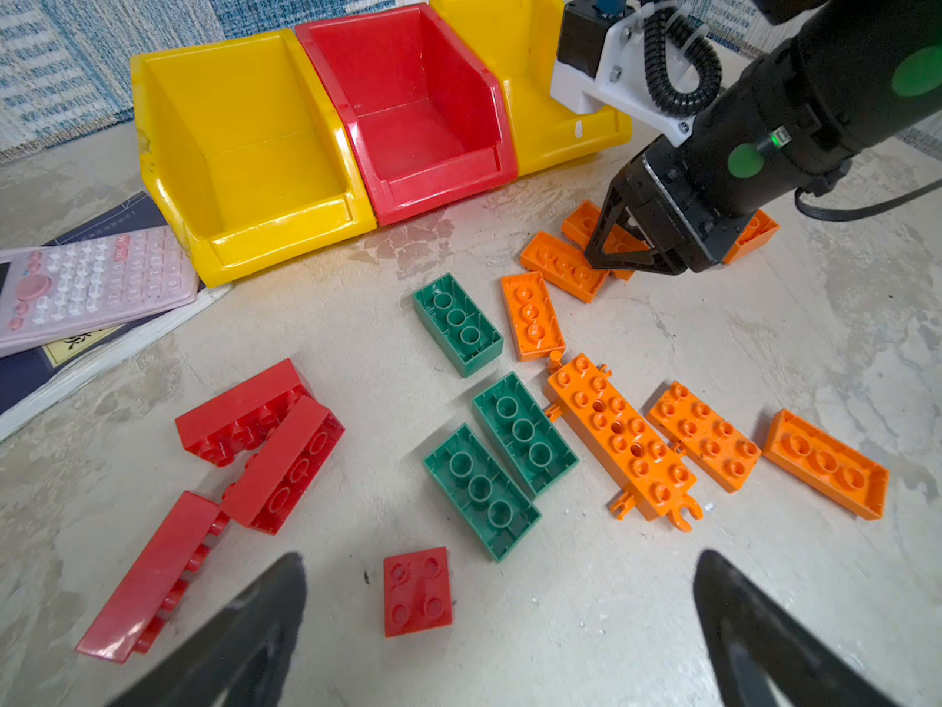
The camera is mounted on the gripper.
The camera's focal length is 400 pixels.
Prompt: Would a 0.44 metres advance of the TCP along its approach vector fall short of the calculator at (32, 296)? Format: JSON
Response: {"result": false}

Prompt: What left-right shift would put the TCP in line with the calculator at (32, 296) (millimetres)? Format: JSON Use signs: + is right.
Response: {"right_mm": -295}

